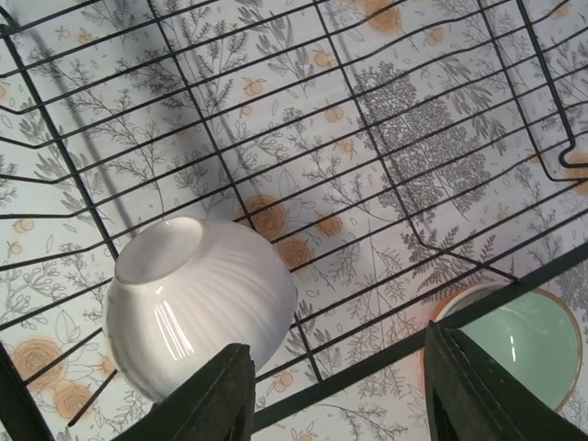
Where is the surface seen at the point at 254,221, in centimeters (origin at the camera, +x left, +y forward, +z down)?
(3.1, 32.8, 0.1)

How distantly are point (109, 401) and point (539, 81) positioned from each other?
0.46 metres

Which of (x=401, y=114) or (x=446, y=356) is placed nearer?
(x=446, y=356)

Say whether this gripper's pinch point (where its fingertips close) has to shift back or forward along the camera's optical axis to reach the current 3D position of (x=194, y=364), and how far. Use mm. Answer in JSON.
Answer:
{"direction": "forward", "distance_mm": 108}

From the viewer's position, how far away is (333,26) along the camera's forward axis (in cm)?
33.2

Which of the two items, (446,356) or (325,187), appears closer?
(446,356)

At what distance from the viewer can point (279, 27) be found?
1.078ft

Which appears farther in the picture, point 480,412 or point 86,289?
point 86,289

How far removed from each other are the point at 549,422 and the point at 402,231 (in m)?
0.30

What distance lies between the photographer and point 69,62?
1.036ft

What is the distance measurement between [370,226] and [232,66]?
0.571 ft

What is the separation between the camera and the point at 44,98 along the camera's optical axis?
0.32 meters

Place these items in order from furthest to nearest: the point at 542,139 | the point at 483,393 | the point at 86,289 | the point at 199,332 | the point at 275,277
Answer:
the point at 542,139, the point at 86,289, the point at 275,277, the point at 199,332, the point at 483,393

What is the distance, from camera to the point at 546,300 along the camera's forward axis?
26.7cm

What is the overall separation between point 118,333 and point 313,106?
8.77 inches

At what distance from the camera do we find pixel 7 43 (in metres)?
0.31

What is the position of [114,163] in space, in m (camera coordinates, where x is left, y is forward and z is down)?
(0.138, 0.319, -0.044)

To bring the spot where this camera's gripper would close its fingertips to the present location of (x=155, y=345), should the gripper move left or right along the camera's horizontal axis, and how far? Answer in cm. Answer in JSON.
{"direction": "left", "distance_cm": 8.0}

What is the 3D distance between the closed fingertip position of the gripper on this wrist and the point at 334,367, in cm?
25.8

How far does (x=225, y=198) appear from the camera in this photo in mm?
326

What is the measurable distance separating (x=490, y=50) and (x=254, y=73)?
21.3cm

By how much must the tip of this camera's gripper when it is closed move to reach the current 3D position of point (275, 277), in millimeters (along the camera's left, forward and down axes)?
(21, 140, -2)

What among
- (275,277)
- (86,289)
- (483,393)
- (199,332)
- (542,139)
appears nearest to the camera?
(483,393)

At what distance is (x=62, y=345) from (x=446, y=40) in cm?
40.5

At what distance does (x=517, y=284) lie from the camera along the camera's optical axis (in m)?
0.19

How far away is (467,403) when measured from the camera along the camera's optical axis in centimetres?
6.5

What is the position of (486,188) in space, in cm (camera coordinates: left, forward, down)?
(-17.5, 34.4, -2.9)
